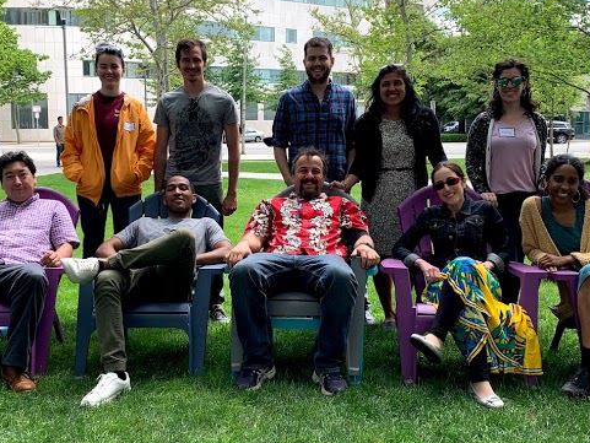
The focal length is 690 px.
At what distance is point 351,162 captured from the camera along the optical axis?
4872 mm

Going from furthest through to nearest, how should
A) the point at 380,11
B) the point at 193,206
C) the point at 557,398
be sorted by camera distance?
the point at 380,11, the point at 193,206, the point at 557,398

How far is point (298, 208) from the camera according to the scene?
442 centimetres

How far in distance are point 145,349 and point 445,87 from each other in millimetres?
45589

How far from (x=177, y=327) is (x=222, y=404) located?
2.02 feet

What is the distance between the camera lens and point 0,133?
51563mm

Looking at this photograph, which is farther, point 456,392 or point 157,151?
point 157,151

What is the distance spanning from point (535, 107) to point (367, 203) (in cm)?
133

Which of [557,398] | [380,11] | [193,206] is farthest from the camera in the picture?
[380,11]

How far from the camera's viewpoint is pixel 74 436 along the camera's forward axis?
3182 millimetres

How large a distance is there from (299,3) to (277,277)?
53552 millimetres

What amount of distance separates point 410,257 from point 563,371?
3.65ft

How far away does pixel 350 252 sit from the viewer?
4.37 metres

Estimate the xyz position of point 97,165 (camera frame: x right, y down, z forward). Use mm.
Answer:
(-1380, -394, 4775)

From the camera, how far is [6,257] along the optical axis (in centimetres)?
416

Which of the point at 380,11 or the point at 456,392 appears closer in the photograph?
the point at 456,392

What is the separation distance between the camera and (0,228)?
434cm

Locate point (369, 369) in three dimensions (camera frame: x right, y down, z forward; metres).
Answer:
(0.45, 0.89, 4.14)

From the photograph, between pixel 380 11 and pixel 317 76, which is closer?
pixel 317 76

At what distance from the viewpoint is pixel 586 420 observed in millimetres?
3359

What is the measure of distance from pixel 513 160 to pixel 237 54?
41.3 metres

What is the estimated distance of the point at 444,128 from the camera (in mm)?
49665

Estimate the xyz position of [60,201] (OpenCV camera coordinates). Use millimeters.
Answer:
(-1585, -133, 4617)
